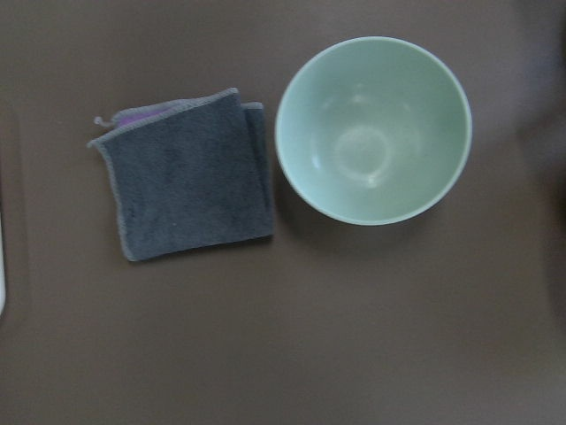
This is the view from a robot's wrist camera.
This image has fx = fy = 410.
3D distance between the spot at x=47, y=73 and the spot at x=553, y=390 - 49.3 centimeters.
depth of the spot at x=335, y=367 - 32.2 centimeters.
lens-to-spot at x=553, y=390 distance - 30.9 centimeters.
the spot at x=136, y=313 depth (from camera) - 33.7 centimeters.
